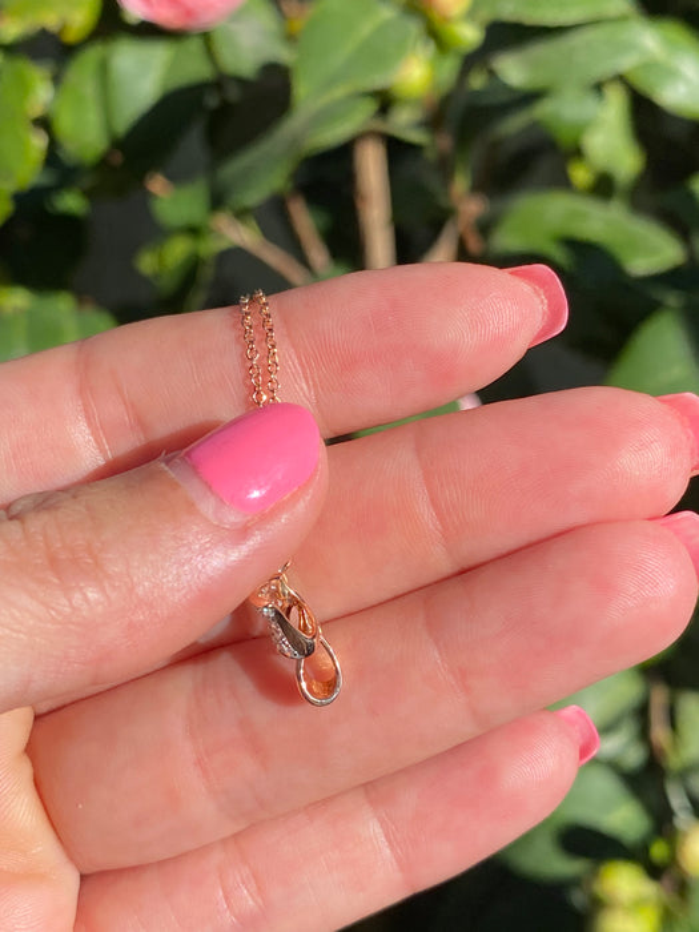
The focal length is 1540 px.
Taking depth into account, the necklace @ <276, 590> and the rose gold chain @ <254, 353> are 2.6 centimetres apart.
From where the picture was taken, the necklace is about 16.4 centimetres away.
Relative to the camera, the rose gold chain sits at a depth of 16.7 centimetres.
